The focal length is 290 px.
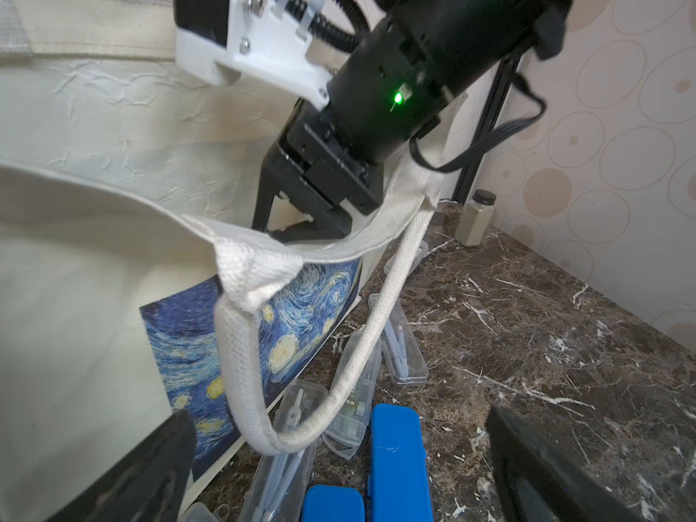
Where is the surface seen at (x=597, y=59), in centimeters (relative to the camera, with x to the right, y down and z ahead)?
(48.4, -36.6, 57.8)

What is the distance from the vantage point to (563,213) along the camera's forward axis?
26.51 inches

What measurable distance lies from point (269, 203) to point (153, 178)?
12.7 centimetres

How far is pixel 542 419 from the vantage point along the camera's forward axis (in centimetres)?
34.4

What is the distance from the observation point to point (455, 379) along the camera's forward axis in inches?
14.50

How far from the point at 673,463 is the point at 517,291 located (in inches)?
10.34

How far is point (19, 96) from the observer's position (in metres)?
0.151

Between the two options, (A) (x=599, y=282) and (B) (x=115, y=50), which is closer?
(B) (x=115, y=50)

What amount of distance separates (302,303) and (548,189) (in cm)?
70.7

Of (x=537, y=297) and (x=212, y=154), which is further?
(x=537, y=297)

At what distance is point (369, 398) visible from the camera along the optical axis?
0.317 meters

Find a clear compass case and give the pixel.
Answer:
(281, 480)

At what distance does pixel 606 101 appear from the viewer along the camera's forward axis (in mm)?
578

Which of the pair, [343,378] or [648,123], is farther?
[648,123]

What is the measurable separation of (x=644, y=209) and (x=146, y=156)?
0.780 m

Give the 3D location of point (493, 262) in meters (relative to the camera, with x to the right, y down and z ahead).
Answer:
(0.293, 0.004, 0.598)

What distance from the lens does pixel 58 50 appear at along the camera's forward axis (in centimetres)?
15.5

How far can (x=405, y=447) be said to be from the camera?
28.1cm
